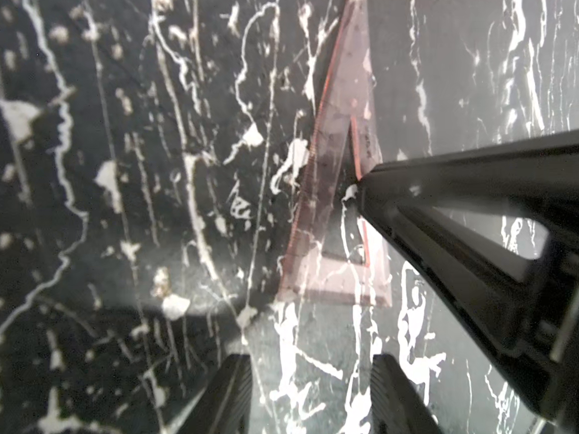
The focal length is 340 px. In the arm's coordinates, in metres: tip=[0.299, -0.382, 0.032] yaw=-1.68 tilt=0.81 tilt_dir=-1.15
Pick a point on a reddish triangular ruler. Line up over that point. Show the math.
Reddish triangular ruler: pixel (320, 275)
Where the gripper would land: (270, 340)
Gap right in the picture ~ 0.021 m
Gap up in the picture ~ 0.015 m
Picture right, in the arm's axes = (cos(yaw), sin(yaw)) = (cos(-1.68), sin(-1.68)) = (-0.109, -0.994)
Picture up, in the arm's axes = (-sin(yaw), cos(yaw)) = (0.994, -0.109)
Move = gap right * picture right + gap up * picture up = 0.021 * (-0.109, -0.994) + 0.015 * (0.994, -0.109) = (0.013, -0.023) m
New position = tip + move = (0.299, -0.382) + (0.013, -0.023) = (0.312, -0.405) m
Length of the move = sqrt(0.013**2 + (-0.023)**2) = 0.026 m
Lined up to begin with (within 0.02 m)? 0.026 >= 0.02, so no
